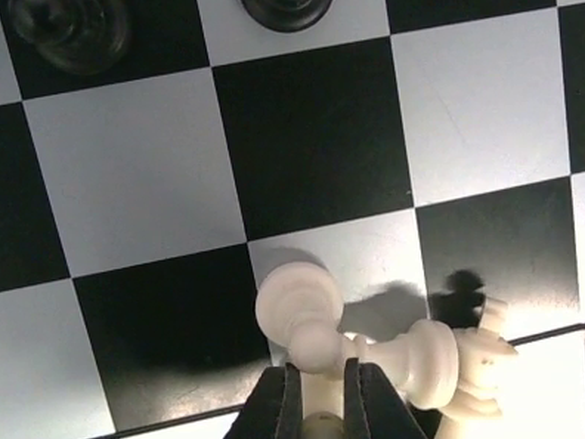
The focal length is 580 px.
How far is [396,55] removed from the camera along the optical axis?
0.10 metres

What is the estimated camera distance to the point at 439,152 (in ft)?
0.35

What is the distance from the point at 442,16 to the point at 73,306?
0.08m

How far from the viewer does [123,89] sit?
9.8 centimetres

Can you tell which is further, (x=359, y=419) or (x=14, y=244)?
(x=14, y=244)

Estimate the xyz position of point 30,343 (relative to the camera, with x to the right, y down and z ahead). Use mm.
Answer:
(-47, 22, 107)

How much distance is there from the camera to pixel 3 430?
0.11 m

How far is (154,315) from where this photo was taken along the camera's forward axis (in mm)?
108

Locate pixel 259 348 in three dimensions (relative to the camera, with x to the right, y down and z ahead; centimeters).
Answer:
(-0.6, 2.4, 11.2)

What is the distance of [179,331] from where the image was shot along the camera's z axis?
0.11 metres

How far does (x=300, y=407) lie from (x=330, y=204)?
36 millimetres

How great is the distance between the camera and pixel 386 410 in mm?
76

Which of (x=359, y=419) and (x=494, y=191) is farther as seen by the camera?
(x=494, y=191)

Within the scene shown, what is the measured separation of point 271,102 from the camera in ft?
0.33

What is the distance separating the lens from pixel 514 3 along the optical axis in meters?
0.10

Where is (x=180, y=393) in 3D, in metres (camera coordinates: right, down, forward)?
(-0.021, 0.033, 0.112)

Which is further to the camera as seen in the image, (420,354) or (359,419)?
(420,354)

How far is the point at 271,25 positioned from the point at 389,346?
2.38 inches

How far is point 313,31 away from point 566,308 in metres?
0.07
